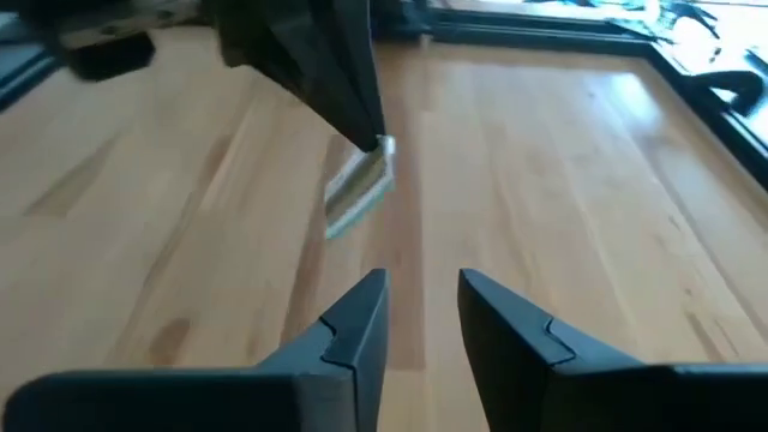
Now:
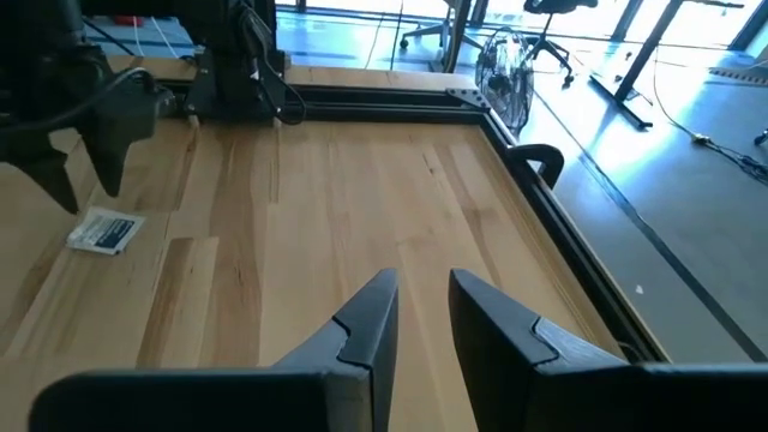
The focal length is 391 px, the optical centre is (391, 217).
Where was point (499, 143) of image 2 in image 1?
[673, 72]
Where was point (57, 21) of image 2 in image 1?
moved
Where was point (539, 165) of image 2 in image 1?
[728, 94]
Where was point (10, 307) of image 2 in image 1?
[204, 171]
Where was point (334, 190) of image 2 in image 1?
[486, 105]
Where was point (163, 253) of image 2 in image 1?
[326, 143]
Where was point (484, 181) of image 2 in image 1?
[655, 110]
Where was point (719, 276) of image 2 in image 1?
out of view
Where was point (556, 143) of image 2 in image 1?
hidden
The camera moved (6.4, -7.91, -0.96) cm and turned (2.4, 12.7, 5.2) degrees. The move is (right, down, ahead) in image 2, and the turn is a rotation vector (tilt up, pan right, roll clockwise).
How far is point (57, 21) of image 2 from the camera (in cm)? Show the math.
In image 1: it moved, so can't triangulate
Depth by eye ≈ 27.6 cm
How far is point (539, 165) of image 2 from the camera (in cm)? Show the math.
In image 1: (728, 94)
Lens distortion: small
With the camera's turn undone = (728, 94) rotated by (-2.4, -12.7, -5.2) degrees = (587, 106)
Shift in y = 106 - 165 = -59 px
Pixels from centre = 106 - 217 = -111 px
Depth = (focal length × move down - pixels from centre × move ahead) / shift = (391 × (-7.91) - (-111) × (-0.96)) / (-59) = (-3092.81 - 106.56) / (-59) = -3199.37 / (-59) = 54.2 cm
